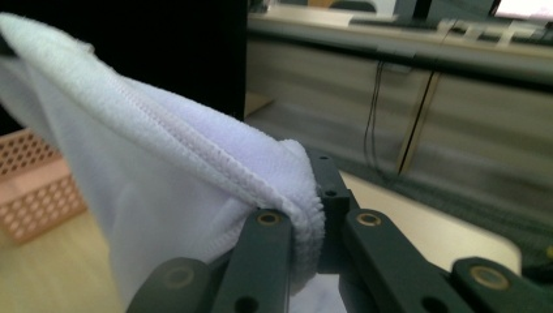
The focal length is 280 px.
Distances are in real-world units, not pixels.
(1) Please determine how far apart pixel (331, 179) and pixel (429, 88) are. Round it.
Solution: 5 ft
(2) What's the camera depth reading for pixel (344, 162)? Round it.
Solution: 6 ft
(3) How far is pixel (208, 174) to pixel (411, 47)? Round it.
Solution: 4 ft
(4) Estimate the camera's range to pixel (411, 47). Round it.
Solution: 4 ft
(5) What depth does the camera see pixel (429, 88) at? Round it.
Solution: 4 ft
